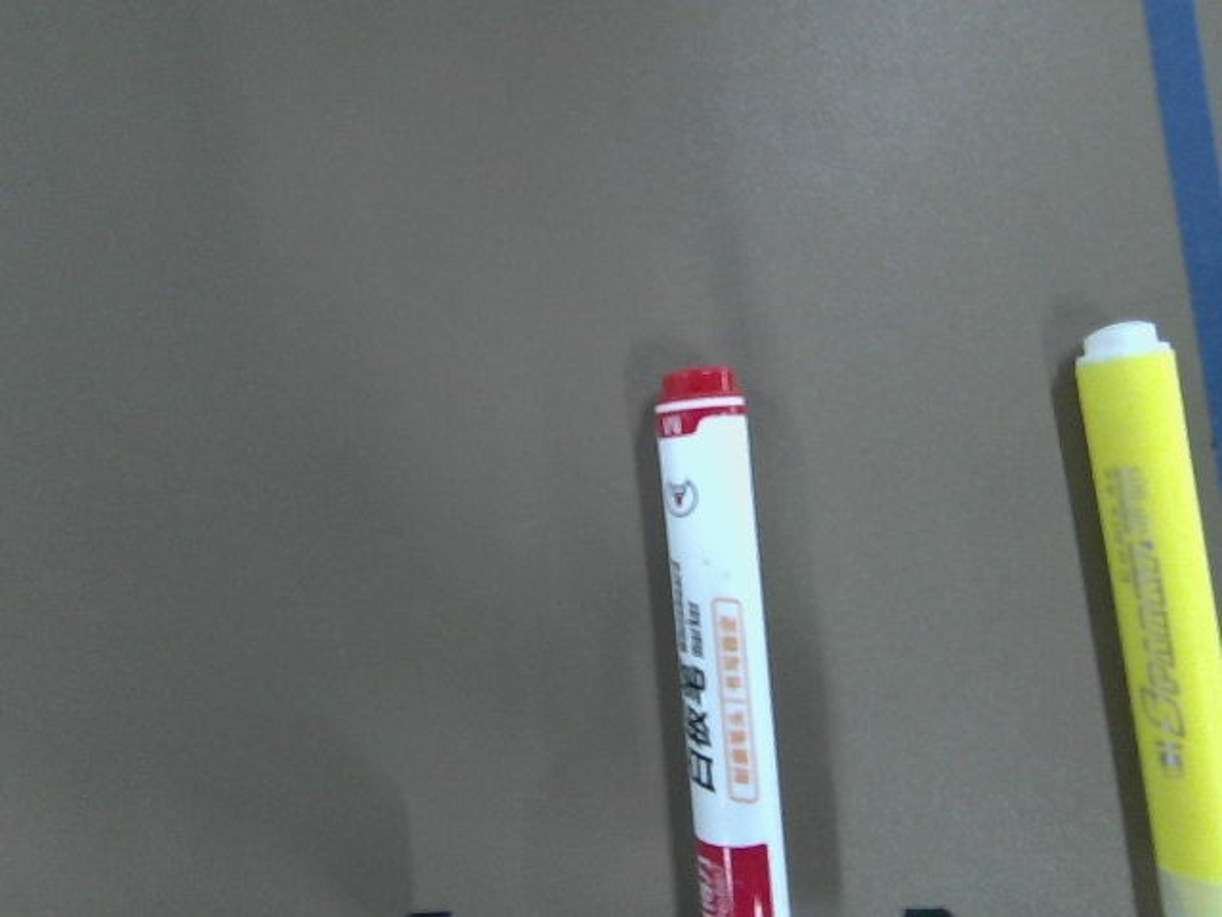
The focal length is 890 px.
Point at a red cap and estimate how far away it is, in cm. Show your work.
Position in the image: (701, 381)
Edge pixels: (664, 386), (736, 379)
Size in pixels = sqrt((736 - 664)^2 + (386 - 379)^2) = 72 px
True size: about 1.3 cm
Distance from the camera = focal length * true size / size in pixels = 890 * 1.3 / 72 = 16.1 cm
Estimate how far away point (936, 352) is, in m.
0.167
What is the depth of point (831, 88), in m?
0.167
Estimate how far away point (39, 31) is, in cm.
16.4
